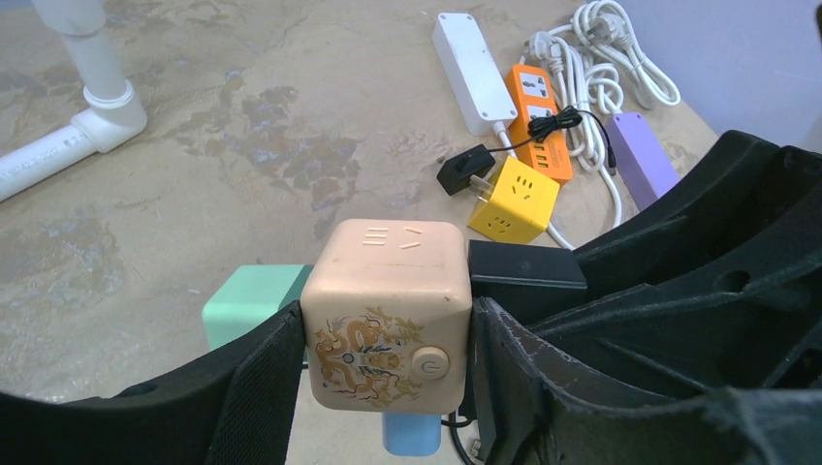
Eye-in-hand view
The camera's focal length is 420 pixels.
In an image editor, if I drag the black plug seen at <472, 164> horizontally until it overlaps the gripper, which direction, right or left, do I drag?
left
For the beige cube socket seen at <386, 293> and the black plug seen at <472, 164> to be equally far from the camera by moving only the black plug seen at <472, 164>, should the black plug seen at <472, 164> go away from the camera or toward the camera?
toward the camera
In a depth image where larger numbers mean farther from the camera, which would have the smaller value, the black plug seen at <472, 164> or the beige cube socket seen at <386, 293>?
the beige cube socket
